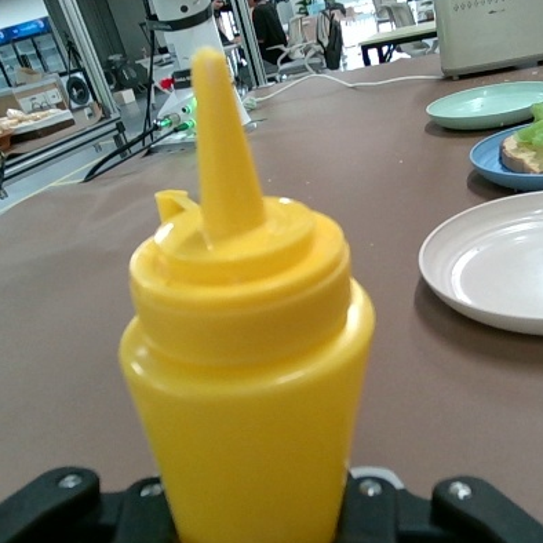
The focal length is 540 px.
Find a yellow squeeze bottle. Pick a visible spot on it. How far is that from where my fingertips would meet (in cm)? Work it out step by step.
Where the fingertips would meet: at (297, 448), depth ≈ 16.4 cm
Yellow squeeze bottle: at (244, 345), depth ≈ 7.9 cm
Forward = object depth - fingertip depth = 7.9 - 16.4 = -8.5 cm
Right of the fingertips ≈ -0.2 cm
Down from the fingertips ≈ -4.6 cm
Total distance = √(forward² + right² + down²) = √((-8.5)² + (-0.2)² + (-4.6)²) = 9.7 cm
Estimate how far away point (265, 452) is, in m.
0.087
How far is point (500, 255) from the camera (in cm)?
42.8
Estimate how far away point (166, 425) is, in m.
0.085
